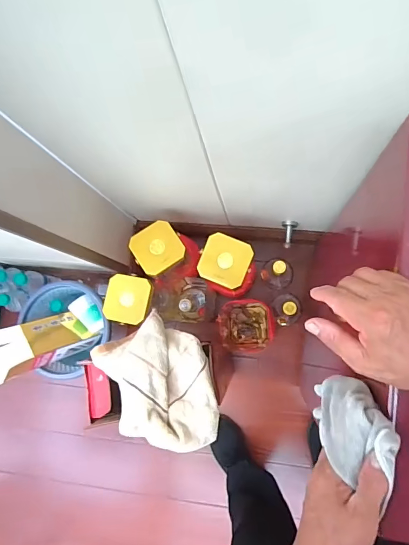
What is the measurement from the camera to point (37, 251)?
1.081 m

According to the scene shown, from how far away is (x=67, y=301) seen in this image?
103.6cm

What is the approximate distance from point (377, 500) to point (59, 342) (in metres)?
0.955

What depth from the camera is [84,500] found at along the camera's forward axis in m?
1.837

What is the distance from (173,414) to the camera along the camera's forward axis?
0.697 m

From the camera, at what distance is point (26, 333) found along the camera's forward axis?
3.094 feet

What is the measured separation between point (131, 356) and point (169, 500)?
166.6cm

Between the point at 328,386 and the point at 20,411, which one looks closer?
the point at 328,386

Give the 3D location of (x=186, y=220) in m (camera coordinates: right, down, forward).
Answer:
(-0.052, -0.151, 1.120)

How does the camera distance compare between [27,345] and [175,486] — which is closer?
[27,345]

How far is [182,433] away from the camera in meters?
0.688

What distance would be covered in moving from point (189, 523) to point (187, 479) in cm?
21.0

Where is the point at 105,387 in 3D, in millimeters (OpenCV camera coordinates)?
(-205, 239, 787)

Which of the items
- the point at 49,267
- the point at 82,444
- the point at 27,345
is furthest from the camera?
the point at 82,444

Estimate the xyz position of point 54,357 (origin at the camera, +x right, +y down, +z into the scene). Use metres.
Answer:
(-0.384, 0.219, 0.977)

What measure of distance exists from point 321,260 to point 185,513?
1721 mm

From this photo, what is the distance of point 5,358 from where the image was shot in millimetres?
916

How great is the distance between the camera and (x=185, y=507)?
6.600 ft

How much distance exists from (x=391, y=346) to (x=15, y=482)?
6.706 ft

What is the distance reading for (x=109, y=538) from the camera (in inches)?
70.83

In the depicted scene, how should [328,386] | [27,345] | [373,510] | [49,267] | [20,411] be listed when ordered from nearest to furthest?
[373,510] → [328,386] → [27,345] → [49,267] → [20,411]

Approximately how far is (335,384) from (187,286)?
0.756 metres

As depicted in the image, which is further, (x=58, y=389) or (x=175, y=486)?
(x=175, y=486)
